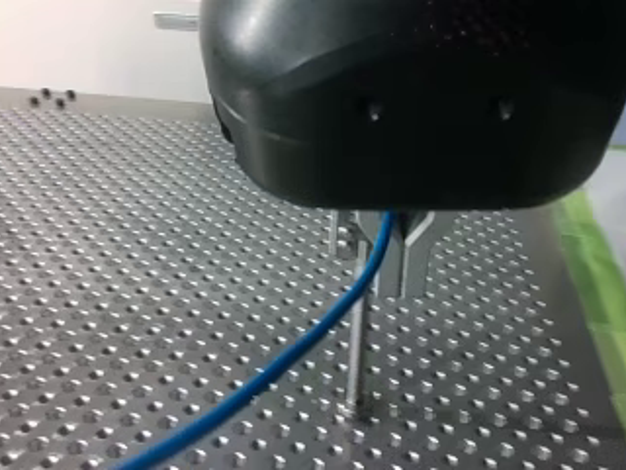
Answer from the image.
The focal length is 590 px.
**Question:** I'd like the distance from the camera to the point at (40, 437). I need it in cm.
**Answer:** 31.4 centimeters

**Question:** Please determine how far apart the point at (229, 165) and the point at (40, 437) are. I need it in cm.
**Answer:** 33.3 centimeters

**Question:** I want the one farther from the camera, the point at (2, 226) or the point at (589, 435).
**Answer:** the point at (2, 226)

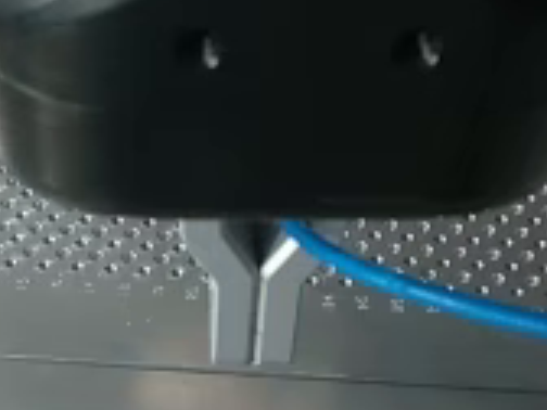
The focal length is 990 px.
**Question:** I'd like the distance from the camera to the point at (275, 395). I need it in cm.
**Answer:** 52.7 centimeters

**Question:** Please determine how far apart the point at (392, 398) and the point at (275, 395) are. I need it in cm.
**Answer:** 6.3 centimeters

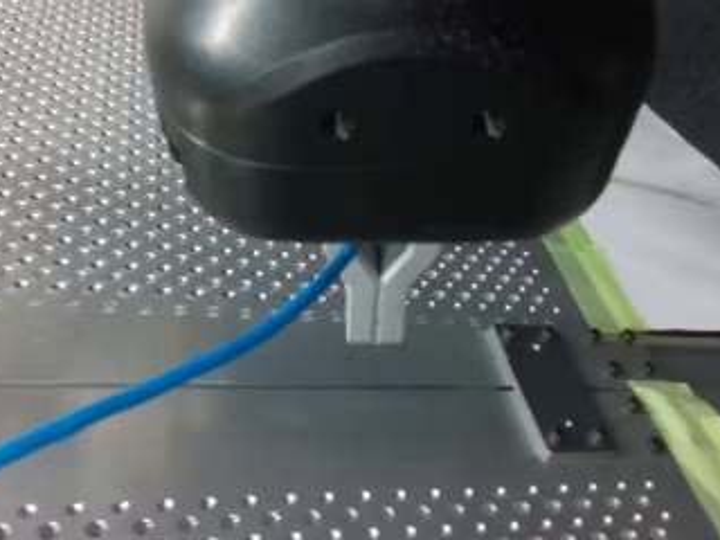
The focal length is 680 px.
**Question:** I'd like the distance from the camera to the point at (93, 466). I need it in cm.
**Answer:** 31.9 centimeters

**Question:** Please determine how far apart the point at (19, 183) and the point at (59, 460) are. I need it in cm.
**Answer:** 21.2 centimeters

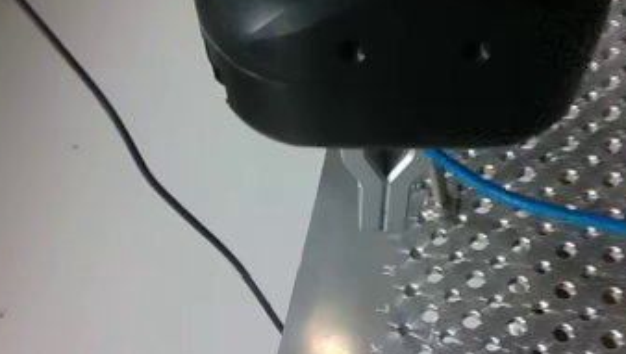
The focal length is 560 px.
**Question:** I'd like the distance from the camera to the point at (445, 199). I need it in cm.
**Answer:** 28.7 centimeters

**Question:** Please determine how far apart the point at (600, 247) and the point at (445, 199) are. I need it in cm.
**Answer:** 7.6 centimeters

